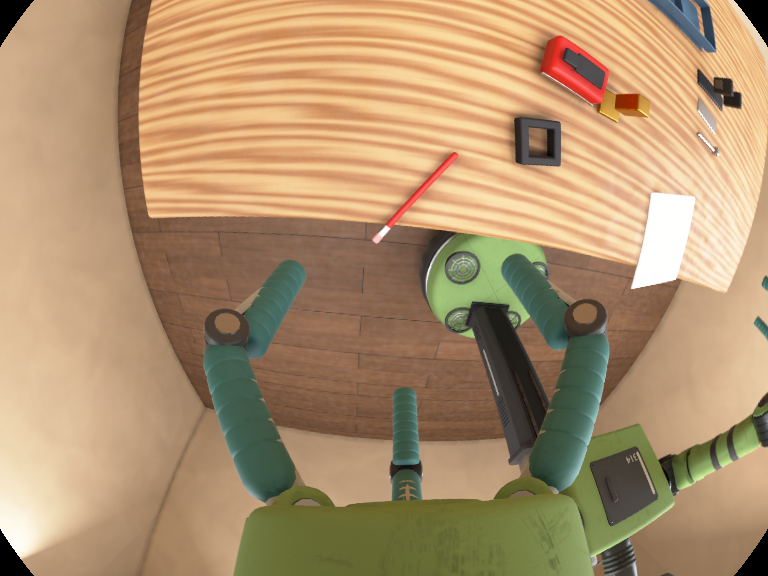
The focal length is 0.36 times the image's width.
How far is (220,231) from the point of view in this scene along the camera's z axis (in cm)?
118.2

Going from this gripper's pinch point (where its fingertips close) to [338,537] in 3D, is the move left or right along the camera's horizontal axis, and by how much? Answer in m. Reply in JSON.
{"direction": "left", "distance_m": 0.016}

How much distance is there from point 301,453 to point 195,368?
1.112 metres

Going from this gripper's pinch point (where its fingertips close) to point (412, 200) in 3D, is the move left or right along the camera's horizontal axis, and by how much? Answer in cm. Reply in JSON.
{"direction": "right", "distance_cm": 2.6}

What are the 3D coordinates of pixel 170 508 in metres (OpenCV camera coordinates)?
(-1.674, 1.728, 1.156)

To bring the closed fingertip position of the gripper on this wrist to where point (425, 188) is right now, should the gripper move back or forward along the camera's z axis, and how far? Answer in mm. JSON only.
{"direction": "forward", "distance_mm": 196}

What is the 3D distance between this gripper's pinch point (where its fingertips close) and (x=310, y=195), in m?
0.276

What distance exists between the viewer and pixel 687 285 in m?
1.144

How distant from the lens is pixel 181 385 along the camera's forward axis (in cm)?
175.2

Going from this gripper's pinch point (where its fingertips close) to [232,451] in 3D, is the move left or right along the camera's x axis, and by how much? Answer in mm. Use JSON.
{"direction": "left", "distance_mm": 44}

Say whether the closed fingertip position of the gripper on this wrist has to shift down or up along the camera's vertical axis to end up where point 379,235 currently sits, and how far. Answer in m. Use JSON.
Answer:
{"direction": "up", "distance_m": 0.086}

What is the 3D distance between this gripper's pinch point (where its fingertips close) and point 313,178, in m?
0.275

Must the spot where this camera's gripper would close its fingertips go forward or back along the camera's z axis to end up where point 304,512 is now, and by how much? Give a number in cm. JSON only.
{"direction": "back", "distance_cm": 9.8}

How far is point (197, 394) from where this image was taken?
197.8cm

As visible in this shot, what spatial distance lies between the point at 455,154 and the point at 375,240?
15.4cm

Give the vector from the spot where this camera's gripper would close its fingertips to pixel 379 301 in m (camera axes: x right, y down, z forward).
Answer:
(-0.032, 0.052, 1.238)

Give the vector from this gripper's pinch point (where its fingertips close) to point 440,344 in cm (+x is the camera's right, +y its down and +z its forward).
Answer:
(31.1, 30.5, 137.9)

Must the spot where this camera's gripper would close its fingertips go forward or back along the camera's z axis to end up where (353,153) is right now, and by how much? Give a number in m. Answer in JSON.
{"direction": "forward", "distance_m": 0.183}

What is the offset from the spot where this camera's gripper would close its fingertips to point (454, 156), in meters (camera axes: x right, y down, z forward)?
(0.077, -0.177, 0.173)
